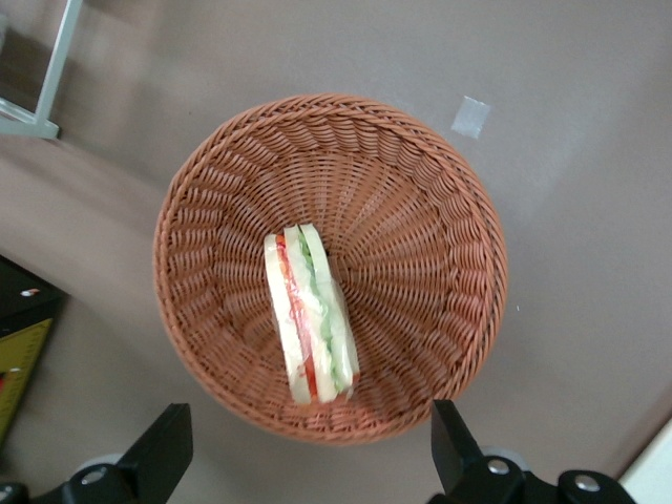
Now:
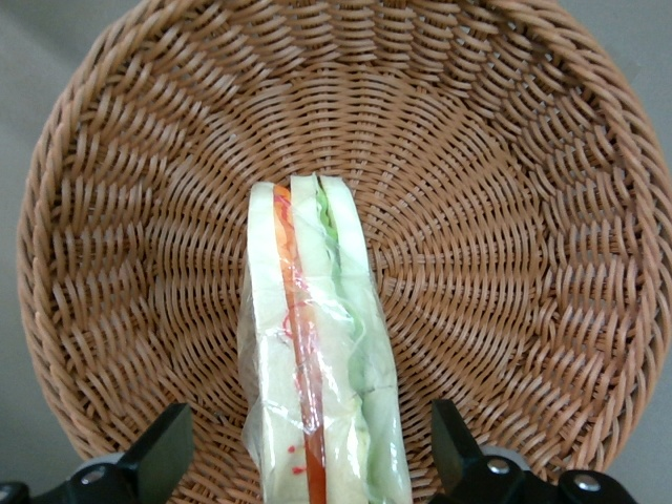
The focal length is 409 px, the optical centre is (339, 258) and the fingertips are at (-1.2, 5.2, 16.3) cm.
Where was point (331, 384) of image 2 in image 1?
[313, 337]
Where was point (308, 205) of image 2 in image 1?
[294, 245]
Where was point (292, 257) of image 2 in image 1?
[289, 278]
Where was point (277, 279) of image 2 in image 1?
[284, 291]
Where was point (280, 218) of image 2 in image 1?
[281, 257]
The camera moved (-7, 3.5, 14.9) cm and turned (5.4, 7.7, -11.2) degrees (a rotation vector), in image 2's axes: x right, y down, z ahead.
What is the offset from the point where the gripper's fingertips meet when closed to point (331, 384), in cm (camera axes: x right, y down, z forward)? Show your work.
Match in image 1: (313, 337)
Lens distortion: small
Corrected for the turn = (313, 337) rotated by (-5.4, -7.7, 11.2) degrees = (237, 367)
Parallax in x = 237 − 331 = -94 px
Pixels from centre = 237 − 339 = -102 px
Depth = (focal length × move right − pixels from centre × move ahead) / parallax = (409 × (-7) − (-102) × 14.9) / (-94) = (-2863 − (-1519.8)) / (-94) = -1343.2 / (-94) = 14.3 cm
Right of the camera = (x − centre x) × depth / focal length = (331 − 339) × 14.3 / 409 = -0.3 cm
Down from the camera = (y − centre y) × depth / focal length = (384 − 258) × 14.3 / 409 = 4.4 cm
From the fingertips = (right, down, depth) − fingertips = (-0.3, 4.4, 14.3) − (-1.2, 5.2, 16.3) = (0.9, -0.8, -2.0) cm
Would the fingertips close on that exact spot? maybe
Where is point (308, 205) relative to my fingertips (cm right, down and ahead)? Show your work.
Match in image 1: (294, 245)
Lens distortion: small
Corrected for the turn = (294, 245) rotated by (-5.4, -7.7, 11.2) degrees = (237, 269)
Parallax in x = 237 − 308 = -71 px
Pixels from centre = 237 − 339 = -102 px
Depth = (focal length × move right − pixels from centre × move ahead) / parallax = (409 × (-7) − (-102) × 14.9) / (-71) = (-2863 − (-1519.8)) / (-71) = -1343.2 / (-71) = 18.9 cm
Right of the camera = (x − centre x) × depth / focal length = (308 − 339) × 18.9 / 409 = -1.4 cm
Down from the camera = (y − centre y) × depth / focal length = (205 − 258) × 18.9 / 409 = -2.4 cm
From the fingertips = (right, down, depth) − fingertips = (-1.4, -2.4, 18.9) − (-1.2, 5.2, 16.3) = (-0.2, -7.6, 2.6) cm
Would the fingertips close on that exact spot? no
